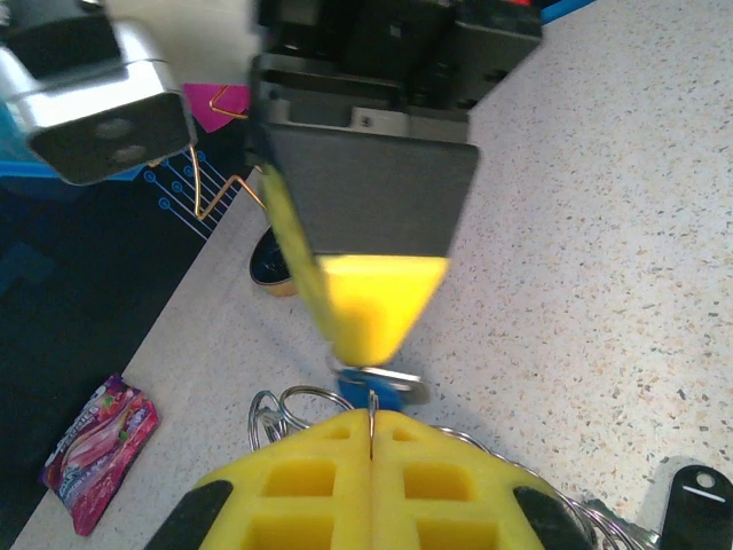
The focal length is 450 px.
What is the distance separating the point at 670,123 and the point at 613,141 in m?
0.038

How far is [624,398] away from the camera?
0.228 m

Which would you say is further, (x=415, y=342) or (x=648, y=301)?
(x=415, y=342)

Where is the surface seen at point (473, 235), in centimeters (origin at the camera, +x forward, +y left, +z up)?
(37.1, -8.9, 3.2)

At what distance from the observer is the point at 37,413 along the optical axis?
50.5 cm

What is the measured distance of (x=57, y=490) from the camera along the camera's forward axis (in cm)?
42.6

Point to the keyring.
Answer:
(277,406)

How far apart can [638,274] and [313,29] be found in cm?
24.4

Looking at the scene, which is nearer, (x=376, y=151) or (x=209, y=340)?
(x=376, y=151)

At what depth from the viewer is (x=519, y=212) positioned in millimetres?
357

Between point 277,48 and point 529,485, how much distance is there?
0.111 m

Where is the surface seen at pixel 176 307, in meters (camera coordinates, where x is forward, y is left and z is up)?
(0.612, 0.261, -0.046)

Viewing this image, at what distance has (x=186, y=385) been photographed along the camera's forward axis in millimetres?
474

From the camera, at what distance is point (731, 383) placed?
0.206 m

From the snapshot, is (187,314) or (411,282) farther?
(187,314)

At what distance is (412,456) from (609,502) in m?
0.185

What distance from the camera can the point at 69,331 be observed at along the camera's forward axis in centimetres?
54.2

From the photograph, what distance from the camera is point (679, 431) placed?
20.6 centimetres
